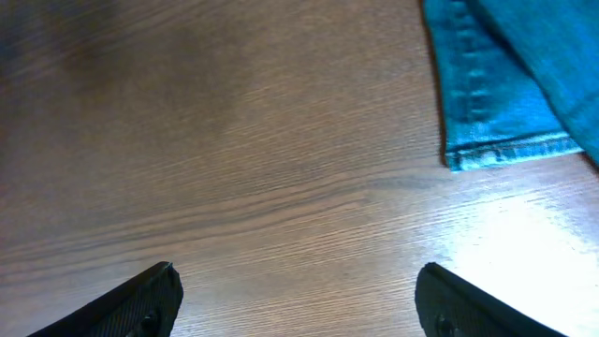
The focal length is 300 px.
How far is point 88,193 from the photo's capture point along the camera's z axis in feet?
0.865

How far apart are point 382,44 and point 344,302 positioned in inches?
7.93

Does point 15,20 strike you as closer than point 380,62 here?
No

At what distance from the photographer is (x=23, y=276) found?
286 millimetres

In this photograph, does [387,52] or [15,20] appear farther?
[15,20]

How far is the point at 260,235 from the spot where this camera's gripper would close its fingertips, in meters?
0.157

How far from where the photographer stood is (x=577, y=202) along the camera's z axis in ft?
0.698

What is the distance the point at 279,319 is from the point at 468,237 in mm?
166

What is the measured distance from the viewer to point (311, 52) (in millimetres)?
221

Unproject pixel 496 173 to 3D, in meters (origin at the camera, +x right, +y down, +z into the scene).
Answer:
(0.144, 0.004, 0.217)

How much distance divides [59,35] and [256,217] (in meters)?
0.220

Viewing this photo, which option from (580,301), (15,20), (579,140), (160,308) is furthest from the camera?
(15,20)

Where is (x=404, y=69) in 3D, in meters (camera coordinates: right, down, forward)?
(0.076, -0.069, 0.214)

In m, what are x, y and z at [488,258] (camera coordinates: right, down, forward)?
(0.144, 0.069, 0.227)

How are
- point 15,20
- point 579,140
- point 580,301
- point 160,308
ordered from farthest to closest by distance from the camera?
point 15,20
point 580,301
point 579,140
point 160,308

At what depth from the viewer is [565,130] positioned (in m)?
0.200

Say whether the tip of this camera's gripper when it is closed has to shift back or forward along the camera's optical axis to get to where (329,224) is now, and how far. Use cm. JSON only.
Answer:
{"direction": "forward", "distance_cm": 14.4}

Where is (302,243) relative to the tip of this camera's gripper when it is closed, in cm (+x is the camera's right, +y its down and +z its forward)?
(0.5, 2.6, 14.9)

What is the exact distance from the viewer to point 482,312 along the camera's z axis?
0.064 meters

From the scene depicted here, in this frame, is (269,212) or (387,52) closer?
(387,52)

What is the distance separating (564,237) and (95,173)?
37.2 cm

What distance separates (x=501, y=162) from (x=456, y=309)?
0.168 metres

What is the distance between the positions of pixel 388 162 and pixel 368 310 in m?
0.122

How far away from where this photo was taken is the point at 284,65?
0.225 metres

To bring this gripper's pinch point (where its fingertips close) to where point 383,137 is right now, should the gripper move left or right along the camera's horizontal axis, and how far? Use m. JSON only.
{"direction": "right", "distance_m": 0.064}

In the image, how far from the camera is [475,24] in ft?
0.647

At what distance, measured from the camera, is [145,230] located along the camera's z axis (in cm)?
26.1
